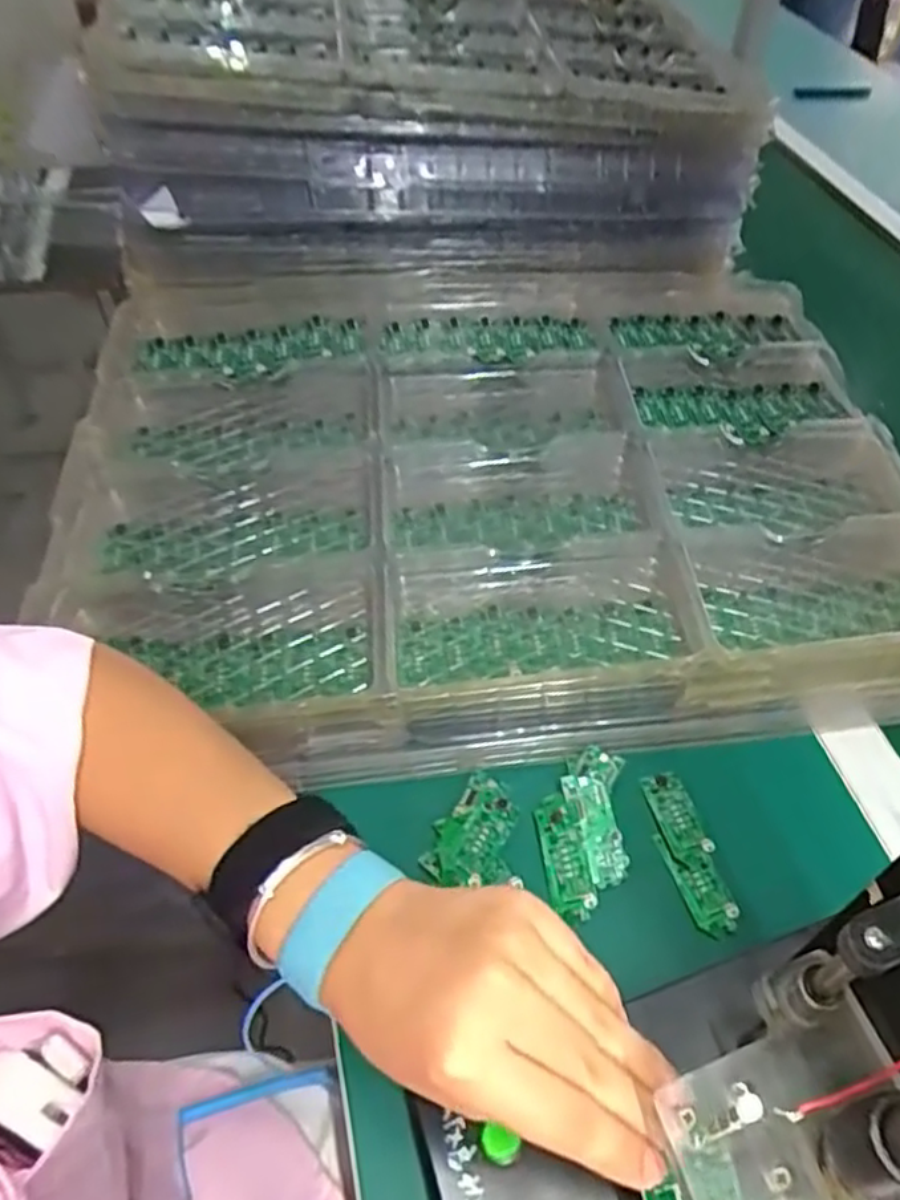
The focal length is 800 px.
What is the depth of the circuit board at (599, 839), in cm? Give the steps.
Endpoints: (575, 775), (613, 886)
True span: about 6.3 cm
Apparent span = sqrt((613 - 575)^2 + (886 - 775)^2) = 117 px
Depth = focal length * true span / apparent span = 800 * 6.3 / 117 = 43.1 cm
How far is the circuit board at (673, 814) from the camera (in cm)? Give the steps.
Endpoints: (655, 774), (701, 865)
True span: about 5.6 cm
Apparent span = sqrt((701 - 655)^2 + (865 - 774)^2) = 102 px
Depth = focal length * true span / apparent span = 800 * 5.6 / 102 = 43.9 cm
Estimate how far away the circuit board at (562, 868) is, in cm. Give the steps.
Endpoints: (547, 796), (581, 923)
True span: about 6.9 cm
Apparent span = sqrt((581 - 547)^2 + (923 - 796)^2) = 131 px
Depth = focal length * true span / apparent span = 800 * 6.9 / 131 = 42.1 cm
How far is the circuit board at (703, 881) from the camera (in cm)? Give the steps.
Endpoints: (660, 836), (712, 938)
True span: about 6.0 cm
Apparent span = sqrt((712 - 660)^2 + (938 - 836)^2) = 114 px
Depth = focal length * true span / apparent span = 800 * 6.0 / 114 = 42.1 cm
